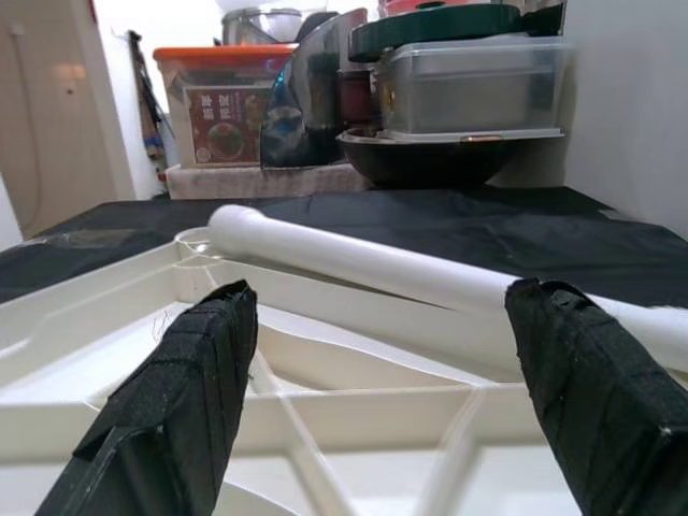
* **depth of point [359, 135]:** 93.3 centimeters.
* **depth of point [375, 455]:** 19.4 centimeters.
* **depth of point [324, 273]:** 33.0 centimeters.
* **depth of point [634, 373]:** 6.5 centimeters.
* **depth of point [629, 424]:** 6.3 centimeters.
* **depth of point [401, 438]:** 19.8 centimeters.
